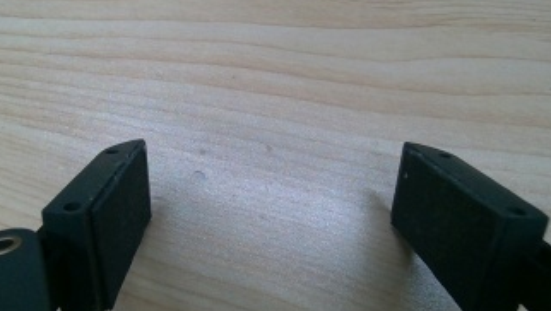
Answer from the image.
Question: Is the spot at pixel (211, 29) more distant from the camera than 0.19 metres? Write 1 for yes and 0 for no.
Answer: 0

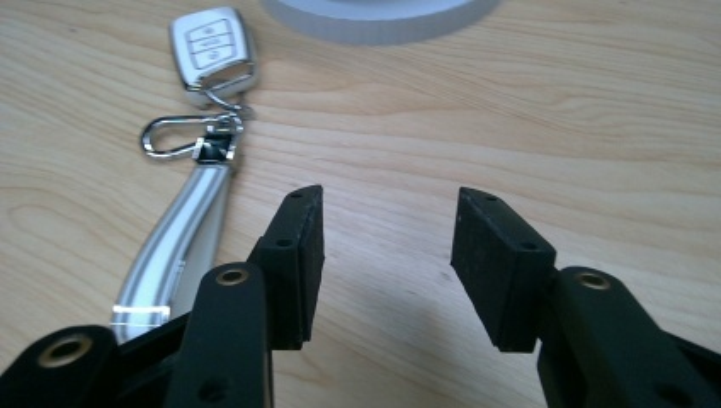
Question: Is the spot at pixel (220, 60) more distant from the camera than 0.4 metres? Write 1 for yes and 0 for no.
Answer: 0

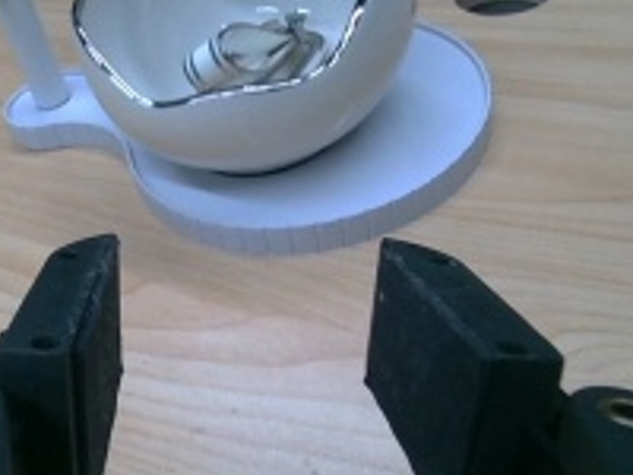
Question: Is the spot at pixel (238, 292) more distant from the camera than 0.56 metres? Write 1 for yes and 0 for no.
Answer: 0

